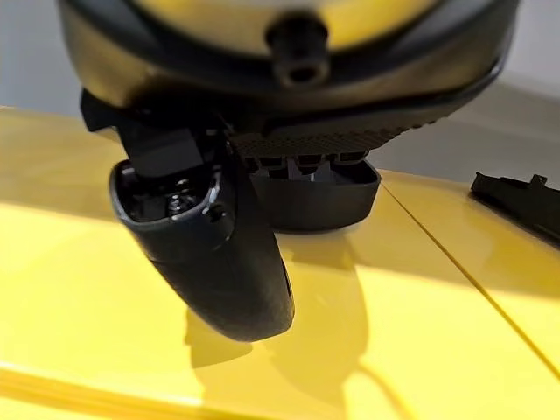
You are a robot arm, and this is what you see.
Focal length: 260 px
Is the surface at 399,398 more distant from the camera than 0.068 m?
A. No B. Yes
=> B
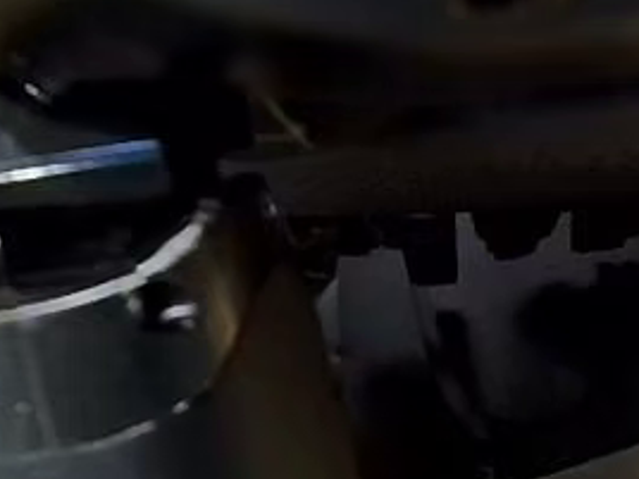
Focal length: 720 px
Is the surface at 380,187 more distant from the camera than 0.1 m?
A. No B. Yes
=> A
